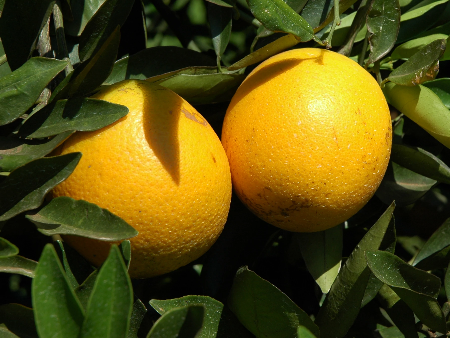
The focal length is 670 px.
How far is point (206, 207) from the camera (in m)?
0.28
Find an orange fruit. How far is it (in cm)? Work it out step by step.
Position in the image: (152, 178)
Edge pixels: (128, 81), (175, 268)
Size in pixels = sqrt((175 - 128)**2 + (268 - 81)**2) = 193 px
Actual size ~ 7.9 cm
Depth = focal length * actual size / size in pixels = 670 * 7.9 / 193 = 27.4 cm
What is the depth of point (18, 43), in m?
0.28
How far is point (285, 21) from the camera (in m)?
0.28
